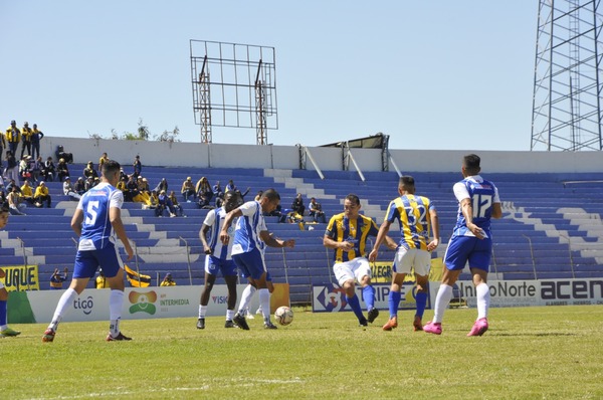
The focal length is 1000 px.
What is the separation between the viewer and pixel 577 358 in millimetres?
9445

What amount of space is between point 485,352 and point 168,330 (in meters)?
7.92

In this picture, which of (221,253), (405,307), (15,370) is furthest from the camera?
(405,307)

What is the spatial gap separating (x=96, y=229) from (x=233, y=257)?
378cm

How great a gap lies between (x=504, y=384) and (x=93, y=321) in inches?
842

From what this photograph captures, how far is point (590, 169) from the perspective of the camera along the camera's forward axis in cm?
5478

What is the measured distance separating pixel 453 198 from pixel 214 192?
1281cm

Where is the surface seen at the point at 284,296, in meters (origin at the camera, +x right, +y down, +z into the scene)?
(-0.52, 3.03, 31.27)

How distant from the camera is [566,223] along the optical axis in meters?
47.2

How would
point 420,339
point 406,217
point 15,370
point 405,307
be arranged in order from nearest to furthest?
point 15,370 < point 420,339 < point 406,217 < point 405,307

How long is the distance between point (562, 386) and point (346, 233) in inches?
340

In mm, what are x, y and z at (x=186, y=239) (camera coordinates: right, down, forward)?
(-4301, 1484, 37375)

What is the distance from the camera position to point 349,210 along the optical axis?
1592cm

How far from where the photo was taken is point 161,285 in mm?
32656

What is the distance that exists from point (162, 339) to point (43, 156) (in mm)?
30409

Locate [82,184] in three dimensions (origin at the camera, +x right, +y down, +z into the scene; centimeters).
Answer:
(-837, -60, 3828)

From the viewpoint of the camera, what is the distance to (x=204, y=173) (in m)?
45.4

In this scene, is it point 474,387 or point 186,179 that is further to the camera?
point 186,179

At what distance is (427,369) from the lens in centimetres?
866

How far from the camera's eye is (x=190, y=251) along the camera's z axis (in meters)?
36.4

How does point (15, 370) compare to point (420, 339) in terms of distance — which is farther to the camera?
point (420, 339)

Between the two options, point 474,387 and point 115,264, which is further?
point 115,264

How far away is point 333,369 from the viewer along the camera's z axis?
28.7 ft
